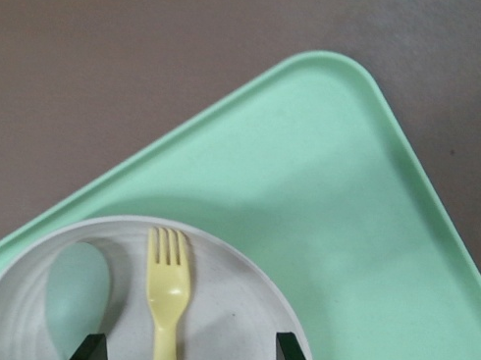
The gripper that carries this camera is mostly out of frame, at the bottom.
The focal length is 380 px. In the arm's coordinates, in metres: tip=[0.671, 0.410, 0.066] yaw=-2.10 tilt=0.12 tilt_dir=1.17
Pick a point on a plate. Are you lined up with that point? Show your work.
Plate: pixel (235, 316)
Where the gripper would land: (209, 295)
Error right in the picture: about 0.014 m
Error up in the picture: about -0.013 m
Picture right, in the arm's axes = (cos(yaw), sin(yaw)) = (cos(-2.10), sin(-2.10)) = (-0.505, -0.863)
Picture up, in the arm's axes = (-sin(yaw), cos(yaw)) = (0.863, -0.505)
Move = error right * picture right + error up * picture up = 0.014 * (-0.505, -0.863) + (-0.013) * (0.863, -0.505) = (-0.018, -0.006) m
New position = tip + move = (0.671, 0.410) + (-0.018, -0.006) = (0.653, 0.404) m
Distance to move = sqrt((-0.018)^2 + (-0.006)^2) = 0.019 m
Lined up (within 0.02 m)? 0.019 < 0.02, so yes
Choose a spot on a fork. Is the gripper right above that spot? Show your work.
Fork: pixel (167, 262)
Where the gripper would land: (209, 295)
Error right in the picture: about -0.024 m
Error up in the picture: about 0.021 m
Picture right, in the arm's axes = (cos(yaw), sin(yaw)) = (cos(-2.10), sin(-2.10)) = (-0.505, -0.863)
Picture up, in the arm's axes = (-sin(yaw), cos(yaw)) = (0.863, -0.505)
Move = error right * picture right + error up * picture up = -0.024 * (-0.505, -0.863) + 0.021 * (0.863, -0.505) = (0.030, 0.010) m
New position = tip + move = (0.671, 0.410) + (0.030, 0.010) = (0.701, 0.420) m
Distance to move = sqrt(0.030^2 + 0.010^2) = 0.032 m
Lined up (within 0.02 m)? 0.032 >= 0.02, so no
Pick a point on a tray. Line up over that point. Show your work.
Tray: pixel (299, 171)
Where the gripper would land: (209, 295)
Error right in the picture: about 0.050 m
Error up in the picture: about 0.072 m
Picture right, in the arm's axes = (cos(yaw), sin(yaw)) = (cos(-2.10), sin(-2.10)) = (-0.505, -0.863)
Picture up, in the arm's axes = (-sin(yaw), cos(yaw)) = (0.863, -0.505)
Move = error right * picture right + error up * picture up = 0.050 * (-0.505, -0.863) + 0.072 * (0.863, -0.505) = (0.037, -0.080) m
New position = tip + move = (0.671, 0.410) + (0.037, -0.080) = (0.708, 0.330) m
Distance to move = sqrt(0.037^2 + (-0.080)^2) = 0.088 m
Lined up to begin with (within 0.02 m)? 0.088 >= 0.02, so no
